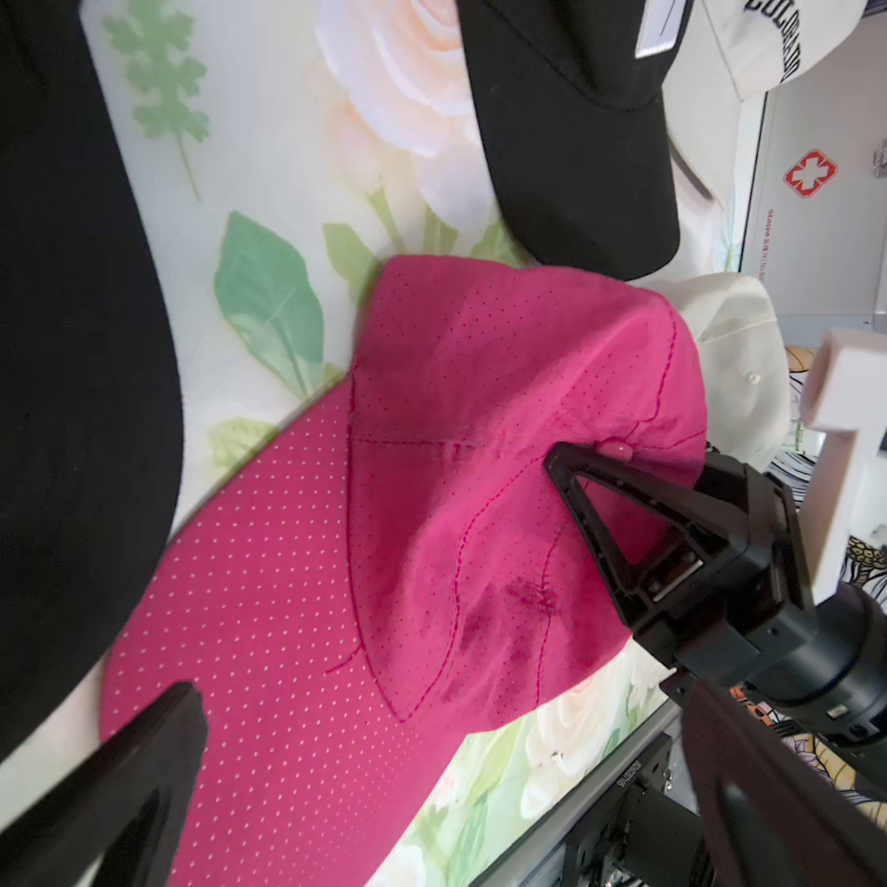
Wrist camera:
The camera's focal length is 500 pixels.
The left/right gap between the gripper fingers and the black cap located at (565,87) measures 0.050 m right.
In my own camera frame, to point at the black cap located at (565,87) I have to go up.
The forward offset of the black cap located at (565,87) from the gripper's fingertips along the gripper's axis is 0.188 m.
